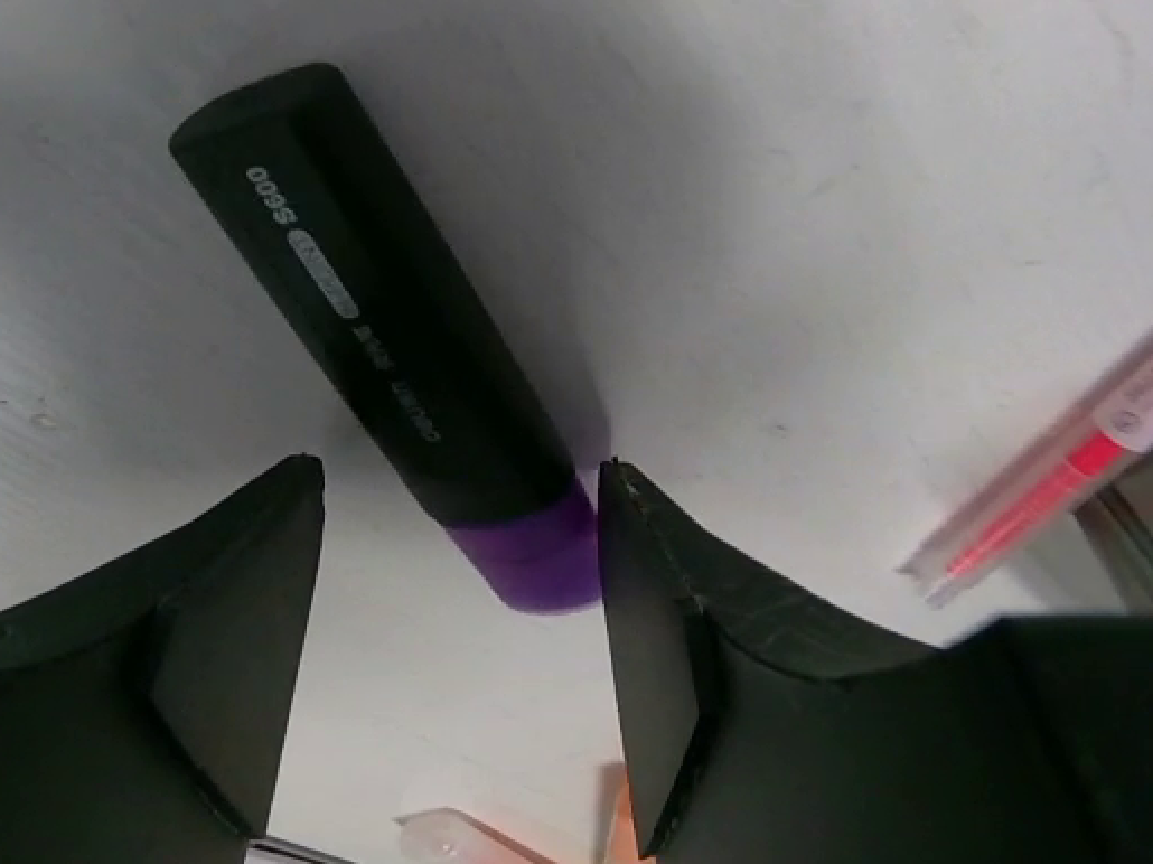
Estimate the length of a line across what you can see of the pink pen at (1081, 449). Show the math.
Actual span ≈ 1.2 cm
Opposite edges: (1061, 426), (1109, 479)
Span in pixels = √((1109 − 1061)² + (479 − 426)²) = 72 px
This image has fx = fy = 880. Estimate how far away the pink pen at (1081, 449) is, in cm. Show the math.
Depth = focal length × actual span / span in pixels = 880 × 1.2 / 72 = 14.7 cm
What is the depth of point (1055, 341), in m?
0.137
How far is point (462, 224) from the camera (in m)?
0.120
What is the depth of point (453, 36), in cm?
10.1
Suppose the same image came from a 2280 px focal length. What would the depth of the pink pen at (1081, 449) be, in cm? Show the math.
Depth = focal length × actual span / span in pixels = 2280 × 1.2 / 72 = 38.0 cm
